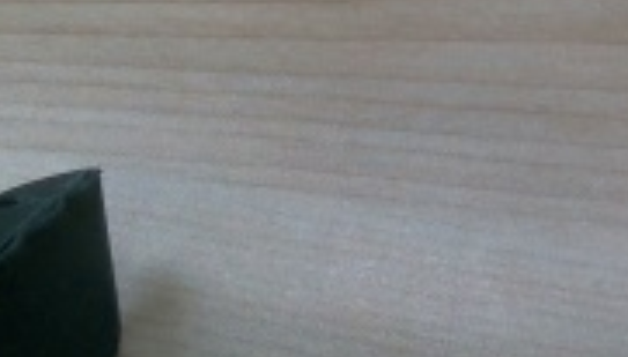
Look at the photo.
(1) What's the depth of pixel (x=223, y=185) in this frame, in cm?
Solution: ~10.9 centimeters
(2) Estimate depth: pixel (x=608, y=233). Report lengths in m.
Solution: ~0.099 meters
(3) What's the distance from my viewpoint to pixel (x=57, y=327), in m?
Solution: ~0.079 meters
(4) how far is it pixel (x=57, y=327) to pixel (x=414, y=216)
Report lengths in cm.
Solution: ~4.7 centimeters
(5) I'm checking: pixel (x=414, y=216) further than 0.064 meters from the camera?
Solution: Yes
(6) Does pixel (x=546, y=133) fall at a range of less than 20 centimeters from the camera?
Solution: Yes
